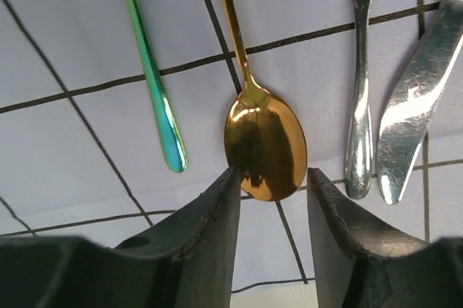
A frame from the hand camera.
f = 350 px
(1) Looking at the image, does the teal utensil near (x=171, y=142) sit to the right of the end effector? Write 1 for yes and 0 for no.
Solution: 0
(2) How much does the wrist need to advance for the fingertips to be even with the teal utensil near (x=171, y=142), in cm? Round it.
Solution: About 3 centimetres.
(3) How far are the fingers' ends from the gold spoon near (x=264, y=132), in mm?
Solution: Around 25 millimetres, I'd say.
